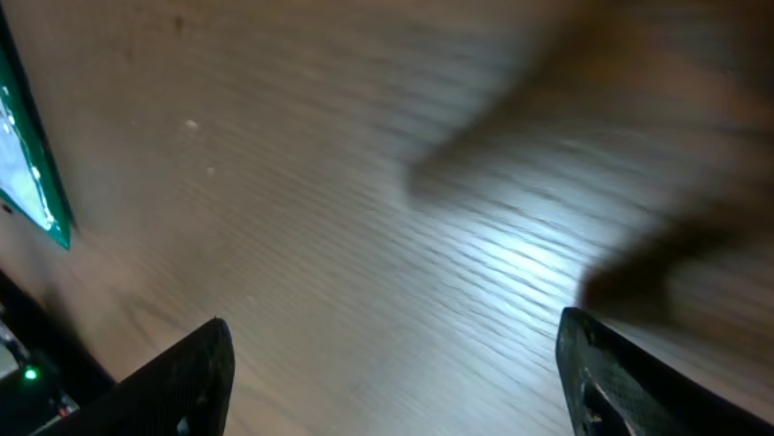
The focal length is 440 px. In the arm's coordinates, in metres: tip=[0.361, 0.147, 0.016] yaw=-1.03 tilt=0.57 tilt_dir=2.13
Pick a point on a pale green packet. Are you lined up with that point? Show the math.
Pale green packet: at (3, 153)
Where the gripper would land: (446, 281)
Gap right in the picture ~ -0.274 m
Gap up in the picture ~ -0.013 m (measured in the arm's xy plane; from this camera angle, the point appears above the landing spot)
Picture right, in the arm's axes = (cos(yaw), sin(yaw)) = (cos(-1.03), sin(-1.03)) = (0.515, -0.857)
Picture up, in the arm's axes = (-sin(yaw), cos(yaw)) = (0.857, 0.515)
Move = gap right * picture right + gap up * picture up = -0.274 * (0.515, -0.857) + (-0.013) * (0.857, 0.515) = (-0.152, 0.228) m
Goal = tip + move = (0.361, 0.147) + (-0.152, 0.228) = (0.209, 0.375) m
Length of the move = sqrt((-0.152)**2 + 0.228**2) = 0.274 m
Lined up (within 0.02 m)? 0.274 >= 0.02, so no
